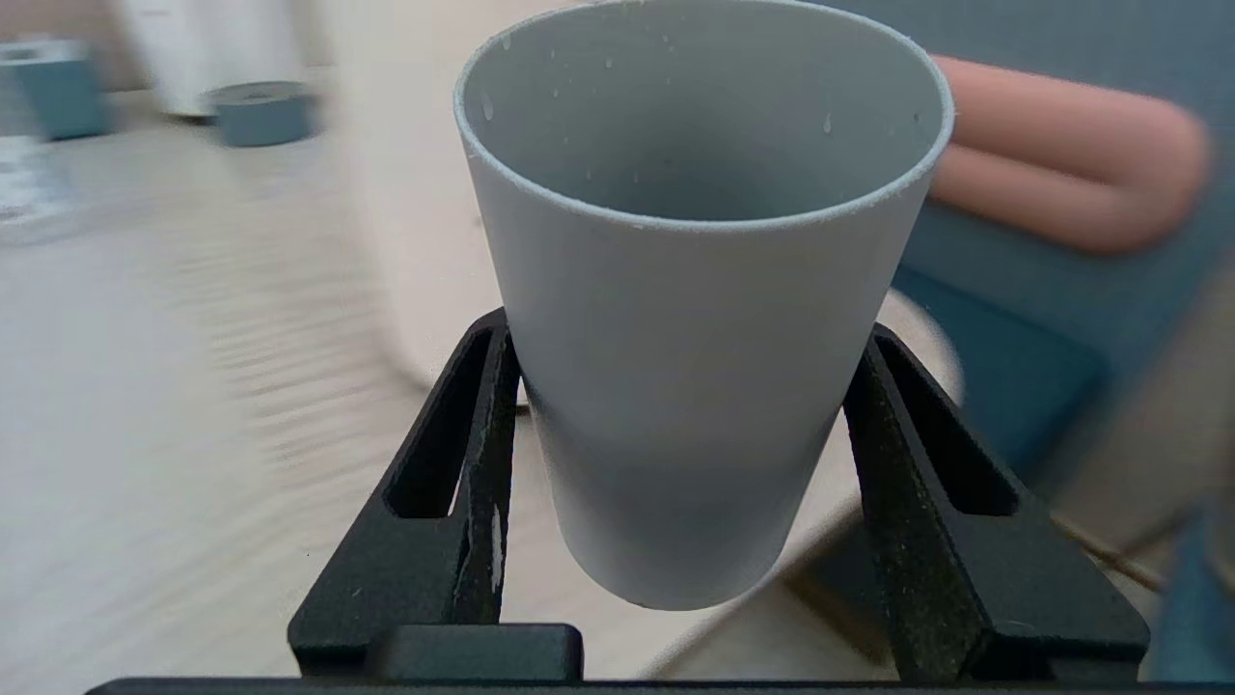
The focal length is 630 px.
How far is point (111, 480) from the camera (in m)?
0.36
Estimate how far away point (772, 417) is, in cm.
9.6
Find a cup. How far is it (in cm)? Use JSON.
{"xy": [705, 136], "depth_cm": 13.1}
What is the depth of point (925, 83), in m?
0.09
